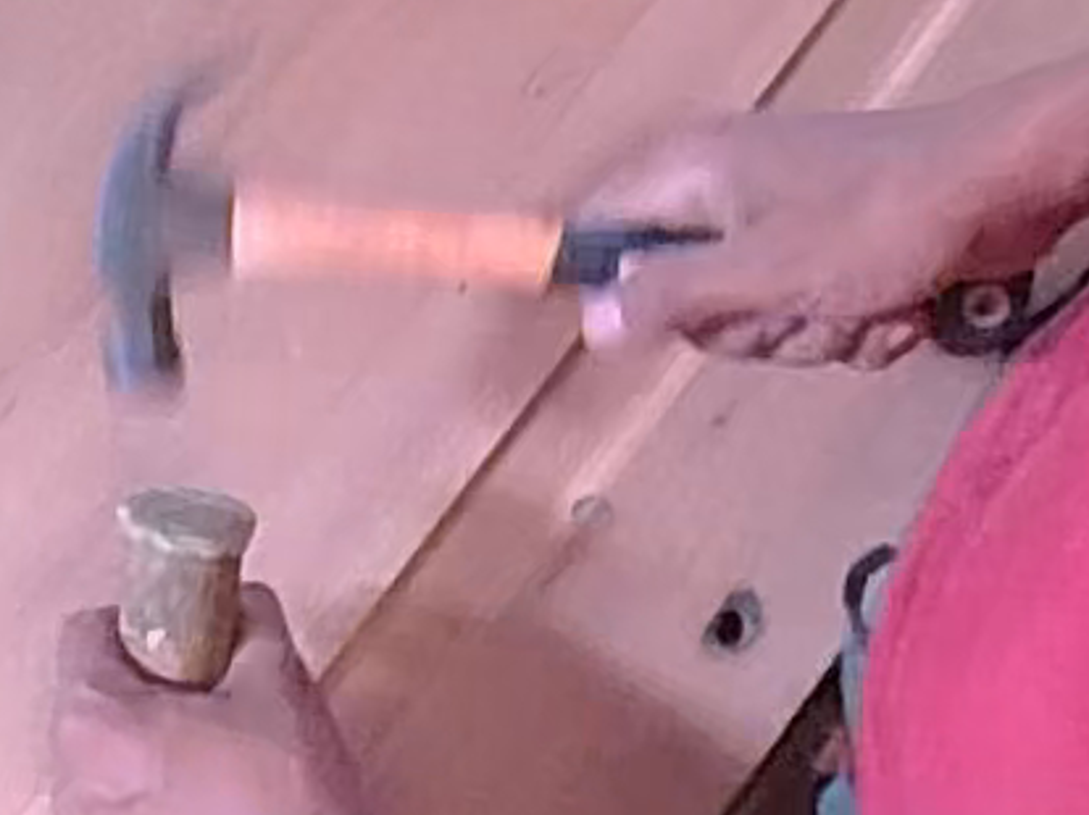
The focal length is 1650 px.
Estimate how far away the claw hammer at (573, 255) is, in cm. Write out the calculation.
Edge pixels: (103, 325), (1032, 278)
Actual span across the view ~ 27.6 cm
Span in pixels = sqrt((1032 - 103)**2 + (325 - 278)**2) = 930 px
Distance from the camera = focal length * actual span / span in pixels = 1650 * 27.6 / 930 = 49.0 cm
